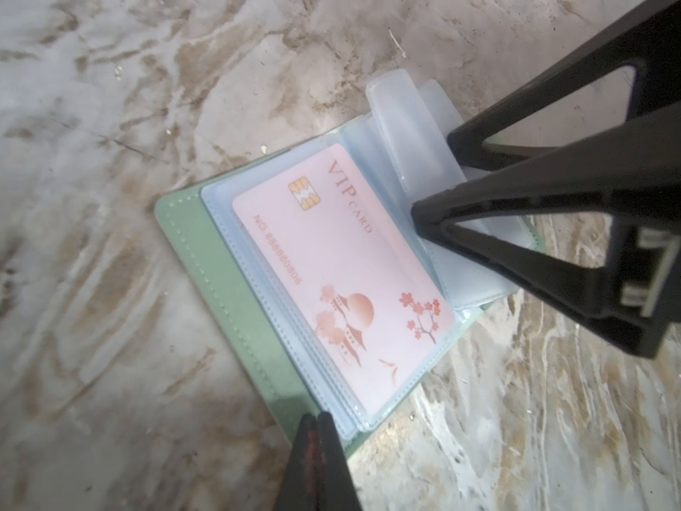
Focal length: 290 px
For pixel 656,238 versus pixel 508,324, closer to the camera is pixel 656,238.
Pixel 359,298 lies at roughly 109 mm from the camera.
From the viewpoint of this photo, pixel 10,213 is 80 mm away.
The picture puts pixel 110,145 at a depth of 97 mm.
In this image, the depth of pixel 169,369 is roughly 86 mm.
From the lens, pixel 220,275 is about 94 mm away.
